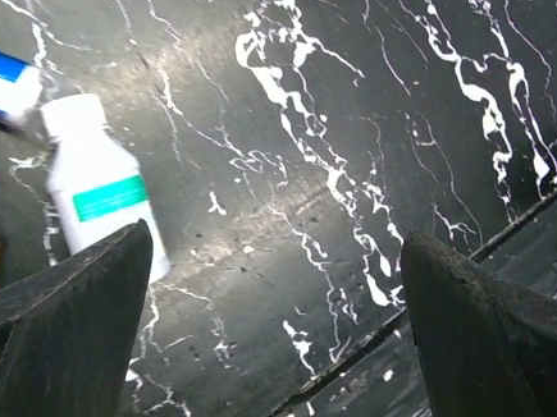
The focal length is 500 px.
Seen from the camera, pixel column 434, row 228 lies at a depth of 36.4 cm.
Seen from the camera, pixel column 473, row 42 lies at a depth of 37.2 cm.
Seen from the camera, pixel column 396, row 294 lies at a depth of 35.3 cm.
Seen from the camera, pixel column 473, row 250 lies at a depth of 37.7 cm.
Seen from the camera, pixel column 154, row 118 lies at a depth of 28.9 cm.
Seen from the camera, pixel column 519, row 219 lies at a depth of 39.4 cm.
